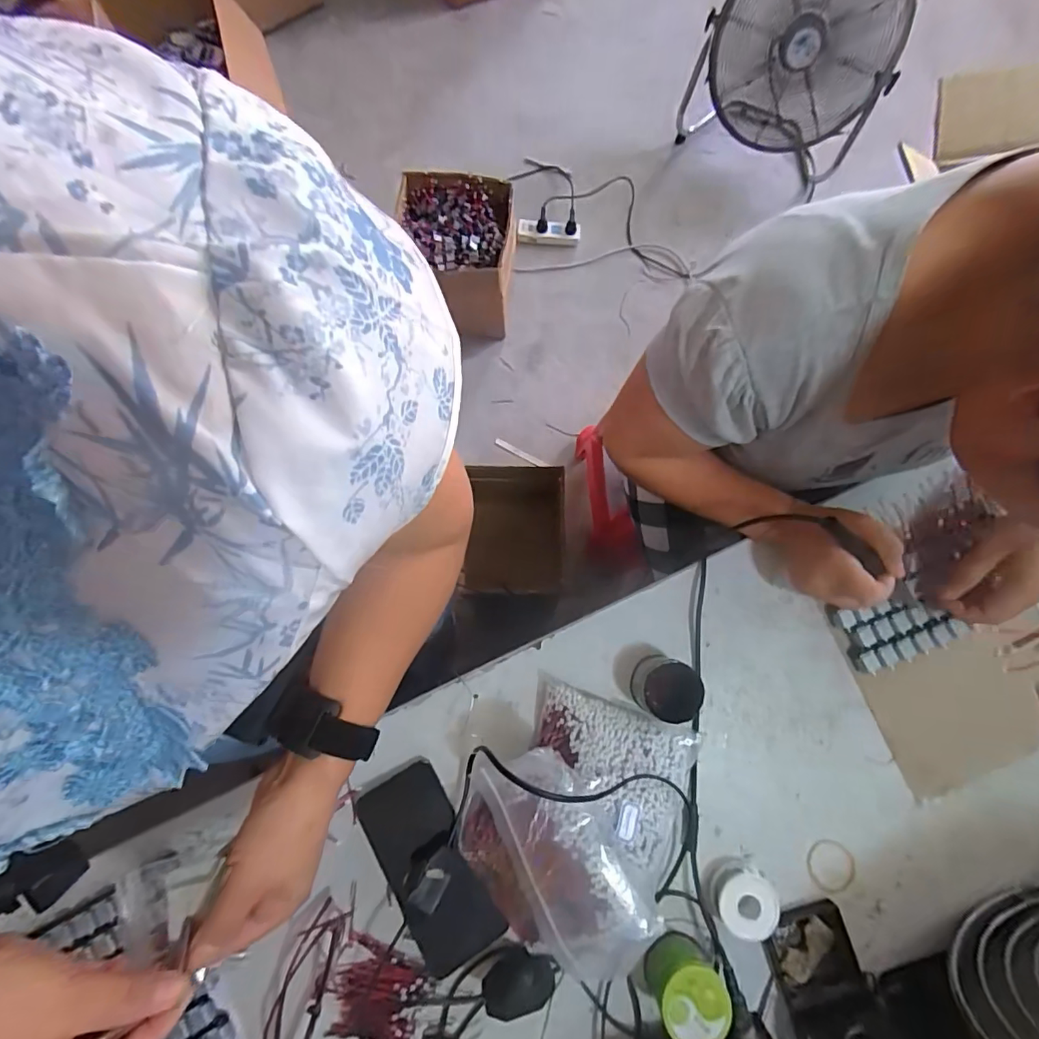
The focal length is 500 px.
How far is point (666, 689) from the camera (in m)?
0.46
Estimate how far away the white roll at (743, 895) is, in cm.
45.6
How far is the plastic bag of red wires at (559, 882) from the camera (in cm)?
43.2
